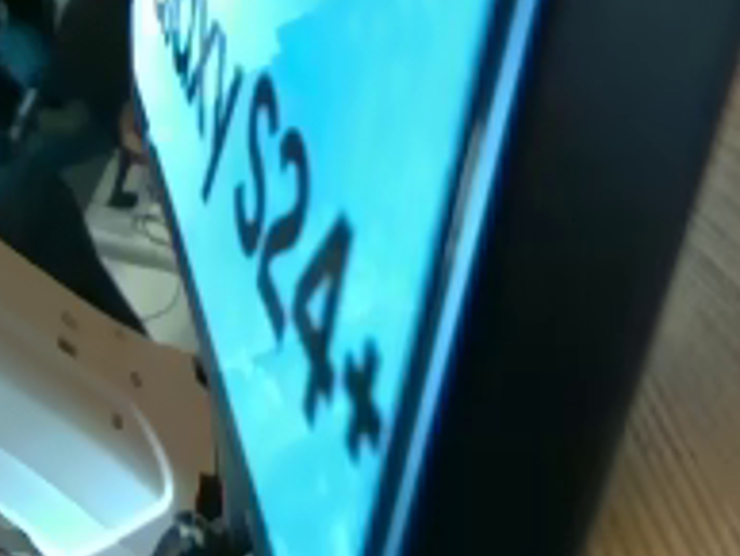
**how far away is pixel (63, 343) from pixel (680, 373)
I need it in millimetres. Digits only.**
215

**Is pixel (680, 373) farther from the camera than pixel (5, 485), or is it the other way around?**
pixel (680, 373)

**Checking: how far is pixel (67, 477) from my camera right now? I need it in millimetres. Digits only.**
364

